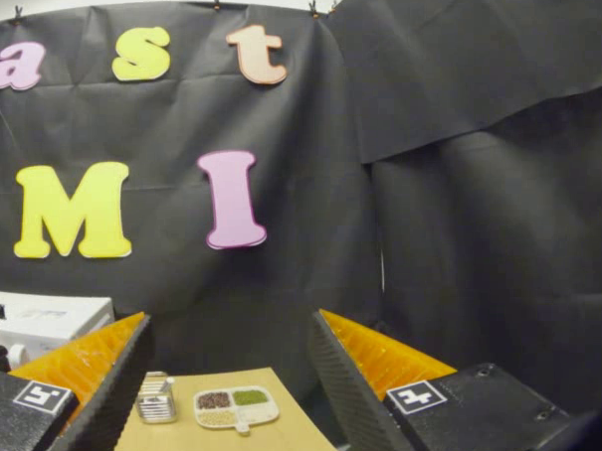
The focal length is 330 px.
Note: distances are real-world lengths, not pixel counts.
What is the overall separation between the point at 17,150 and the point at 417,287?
48.00 inches

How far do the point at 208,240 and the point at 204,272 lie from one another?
9.7 centimetres

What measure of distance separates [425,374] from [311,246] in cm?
82.6

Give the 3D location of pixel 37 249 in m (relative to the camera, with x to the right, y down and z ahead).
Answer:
(-0.692, 0.099, 0.639)

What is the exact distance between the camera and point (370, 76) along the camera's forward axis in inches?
34.45

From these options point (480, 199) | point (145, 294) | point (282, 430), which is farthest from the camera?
point (145, 294)

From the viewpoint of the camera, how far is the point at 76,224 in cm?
69.3

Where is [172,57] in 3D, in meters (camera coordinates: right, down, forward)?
(-0.379, -0.604, 0.811)

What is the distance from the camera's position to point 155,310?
749 mm

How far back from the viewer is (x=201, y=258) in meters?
0.802

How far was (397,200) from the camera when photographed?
2.848 feet

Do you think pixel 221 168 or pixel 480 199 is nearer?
pixel 480 199

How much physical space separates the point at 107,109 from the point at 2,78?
44.6 cm

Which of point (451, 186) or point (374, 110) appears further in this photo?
point (374, 110)

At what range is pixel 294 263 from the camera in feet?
2.967

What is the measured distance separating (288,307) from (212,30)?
3.439 feet

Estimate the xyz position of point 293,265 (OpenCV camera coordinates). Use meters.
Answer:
(-0.019, 0.130, 0.902)

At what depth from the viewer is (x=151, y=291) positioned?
2.460ft

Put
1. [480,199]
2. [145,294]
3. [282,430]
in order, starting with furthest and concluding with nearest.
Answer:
[145,294] → [480,199] → [282,430]

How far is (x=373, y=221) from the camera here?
0.974 m

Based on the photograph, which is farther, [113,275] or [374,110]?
[374,110]

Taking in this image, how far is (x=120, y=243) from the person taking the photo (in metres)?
0.736

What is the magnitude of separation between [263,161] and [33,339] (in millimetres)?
745
